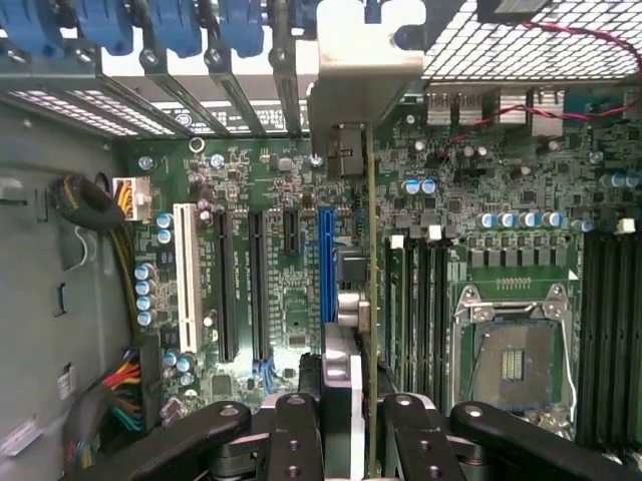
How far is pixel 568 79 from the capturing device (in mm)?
195

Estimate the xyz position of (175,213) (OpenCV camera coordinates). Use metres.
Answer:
(-0.082, -0.018, 0.223)

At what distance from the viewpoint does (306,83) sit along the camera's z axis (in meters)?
0.141

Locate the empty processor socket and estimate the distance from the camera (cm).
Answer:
[511,360], 24.6 cm

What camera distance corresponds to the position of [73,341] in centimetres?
18.7

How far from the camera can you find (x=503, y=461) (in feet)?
0.297

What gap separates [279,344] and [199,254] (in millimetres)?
73

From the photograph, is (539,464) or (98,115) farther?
(98,115)

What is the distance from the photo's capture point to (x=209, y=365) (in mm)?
241

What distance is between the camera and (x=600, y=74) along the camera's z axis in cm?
19.0

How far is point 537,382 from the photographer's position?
0.811 ft

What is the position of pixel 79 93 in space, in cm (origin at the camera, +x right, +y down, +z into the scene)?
(-8.7, -5.5, 14.1)

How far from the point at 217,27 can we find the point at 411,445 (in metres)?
0.123

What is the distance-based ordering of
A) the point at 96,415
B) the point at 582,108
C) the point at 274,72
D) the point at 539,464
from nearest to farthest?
the point at 539,464, the point at 274,72, the point at 96,415, the point at 582,108

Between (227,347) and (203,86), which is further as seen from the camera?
(227,347)

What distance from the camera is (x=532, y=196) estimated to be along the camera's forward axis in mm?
238

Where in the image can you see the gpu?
(370,300)

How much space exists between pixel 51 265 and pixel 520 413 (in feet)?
0.903

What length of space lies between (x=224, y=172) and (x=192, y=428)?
16.9cm
